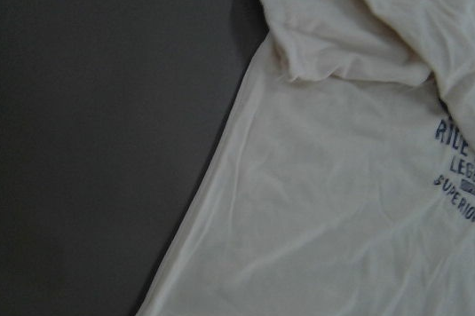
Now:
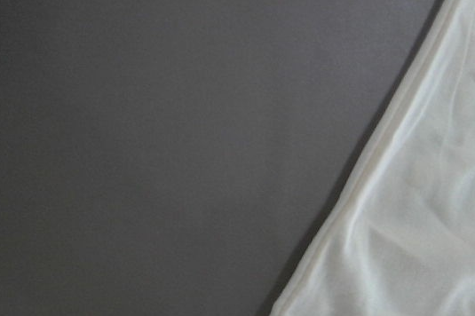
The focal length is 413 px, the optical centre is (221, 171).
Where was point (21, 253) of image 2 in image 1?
out of view
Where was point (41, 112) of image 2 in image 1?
out of view
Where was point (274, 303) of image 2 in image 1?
out of view
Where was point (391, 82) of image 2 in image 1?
[181, 209]
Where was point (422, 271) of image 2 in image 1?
out of view
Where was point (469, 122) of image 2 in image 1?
[245, 229]
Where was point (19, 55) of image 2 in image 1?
out of view
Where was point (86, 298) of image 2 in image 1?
out of view
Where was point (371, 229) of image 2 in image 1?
out of view
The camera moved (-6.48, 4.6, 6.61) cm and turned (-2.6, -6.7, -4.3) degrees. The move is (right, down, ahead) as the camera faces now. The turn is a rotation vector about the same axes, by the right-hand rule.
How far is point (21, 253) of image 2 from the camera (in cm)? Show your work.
In image 1: out of view, so can't triangulate
Depth by eye ≈ 13.9 cm
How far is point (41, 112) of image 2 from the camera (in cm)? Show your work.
In image 1: out of view, so can't triangulate
Depth by eye ≈ 14.0 cm
